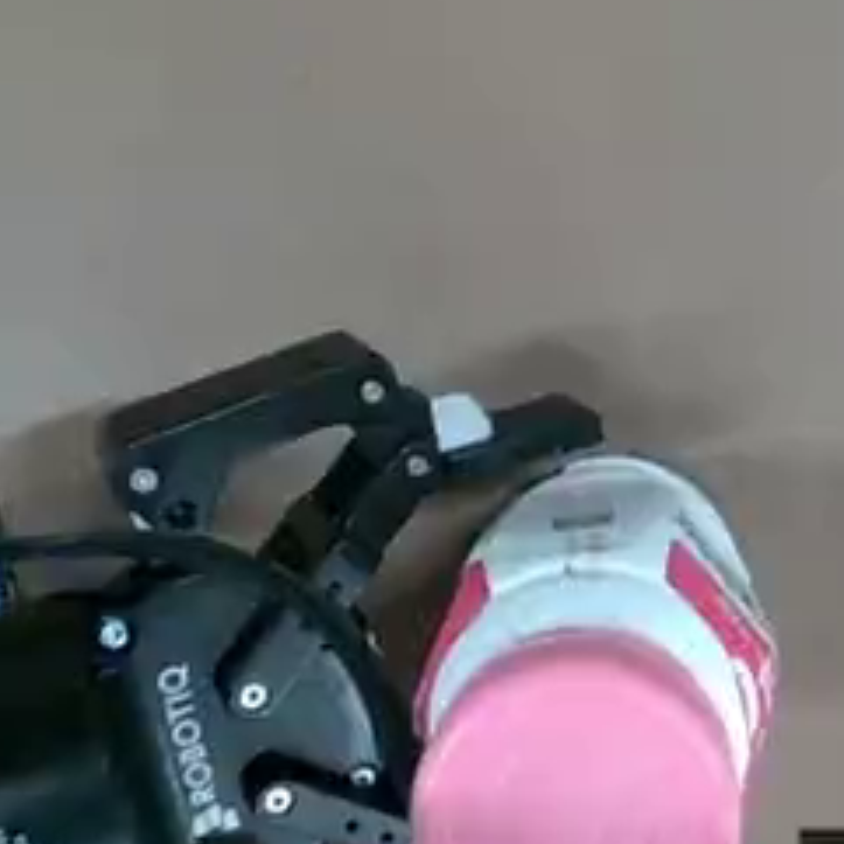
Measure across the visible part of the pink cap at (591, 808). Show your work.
True span ≈ 3.8 cm
Edges: (414, 808), (740, 808)
Span in the image = 740 - 414 = 326 px
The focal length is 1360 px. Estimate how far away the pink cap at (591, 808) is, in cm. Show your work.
Distance from the camera = focal length · true span / span in the image = 1360 · 3.8 / 326 = 15.9 cm
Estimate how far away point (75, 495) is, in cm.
36.3
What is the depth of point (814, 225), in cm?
35.0
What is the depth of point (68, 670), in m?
0.258
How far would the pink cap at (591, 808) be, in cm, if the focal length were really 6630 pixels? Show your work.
Distance from the camera = focal length · true span / span in the image = 6630 · 3.8 / 326 = 77.3 cm
